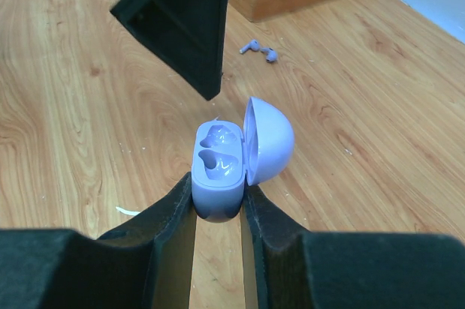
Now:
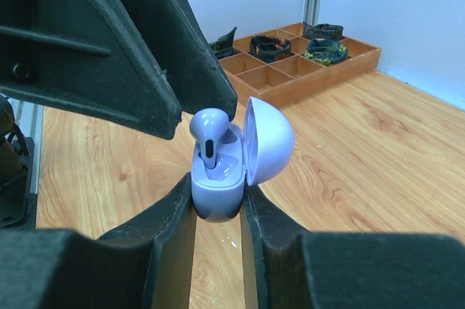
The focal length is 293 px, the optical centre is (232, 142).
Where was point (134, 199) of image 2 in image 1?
[109, 97]
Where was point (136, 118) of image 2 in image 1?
moved
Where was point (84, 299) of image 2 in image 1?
on the gripper
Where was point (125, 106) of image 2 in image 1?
moved
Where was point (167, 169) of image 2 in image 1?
[146, 68]
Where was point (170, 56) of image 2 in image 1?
moved
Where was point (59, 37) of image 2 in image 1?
out of view
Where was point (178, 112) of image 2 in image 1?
moved
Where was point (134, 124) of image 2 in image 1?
moved
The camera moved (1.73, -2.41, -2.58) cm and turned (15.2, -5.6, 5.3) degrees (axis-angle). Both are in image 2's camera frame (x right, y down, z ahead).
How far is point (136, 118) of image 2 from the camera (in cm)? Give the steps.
In image 1: it moved, so can't triangulate
Depth ≈ 10.1 cm
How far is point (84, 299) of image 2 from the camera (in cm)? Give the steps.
In image 1: it moves with the camera, so can't triangulate
Depth ≈ 4.0 cm
